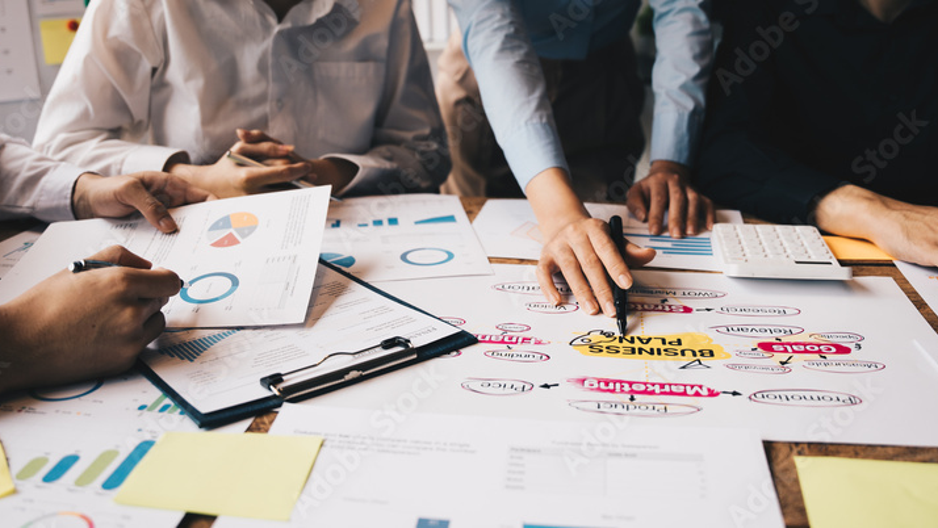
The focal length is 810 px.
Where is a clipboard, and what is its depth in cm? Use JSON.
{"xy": [322, 369], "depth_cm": 55.8}
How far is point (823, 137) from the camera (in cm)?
105.3
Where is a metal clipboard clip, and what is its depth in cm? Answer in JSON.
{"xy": [339, 369], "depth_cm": 55.7}
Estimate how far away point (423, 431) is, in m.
0.502
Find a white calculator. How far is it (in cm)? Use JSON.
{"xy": [775, 252], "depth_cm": 74.4}
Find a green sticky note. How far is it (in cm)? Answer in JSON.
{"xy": [223, 474], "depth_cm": 46.8}
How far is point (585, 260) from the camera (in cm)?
70.3
